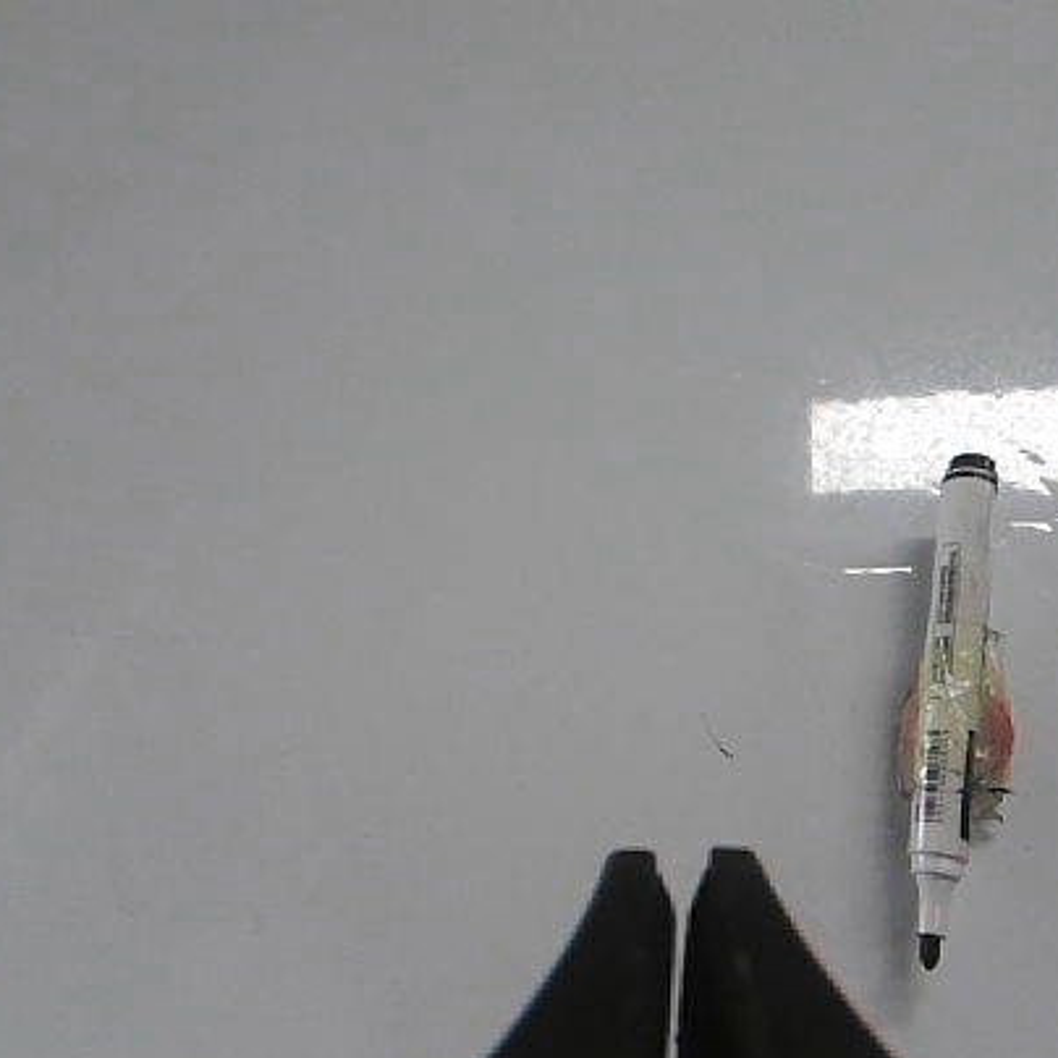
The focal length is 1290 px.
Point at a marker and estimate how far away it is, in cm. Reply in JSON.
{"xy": [959, 590], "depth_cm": 33.7}
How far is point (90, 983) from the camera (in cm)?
32.5
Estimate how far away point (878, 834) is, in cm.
33.7
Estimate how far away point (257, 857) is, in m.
0.337
